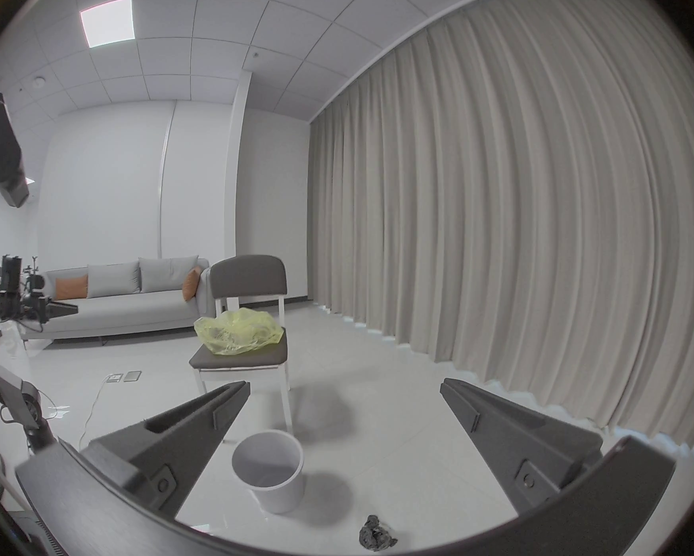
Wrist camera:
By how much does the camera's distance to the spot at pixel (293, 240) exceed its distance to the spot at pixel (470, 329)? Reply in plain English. Looks like 5.9 feet.
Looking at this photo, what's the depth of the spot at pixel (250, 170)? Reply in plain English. About 8.3 feet from the camera.
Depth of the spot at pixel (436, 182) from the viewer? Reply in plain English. 4.5 feet from the camera.
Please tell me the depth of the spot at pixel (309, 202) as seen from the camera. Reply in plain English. 9.9 feet or so.
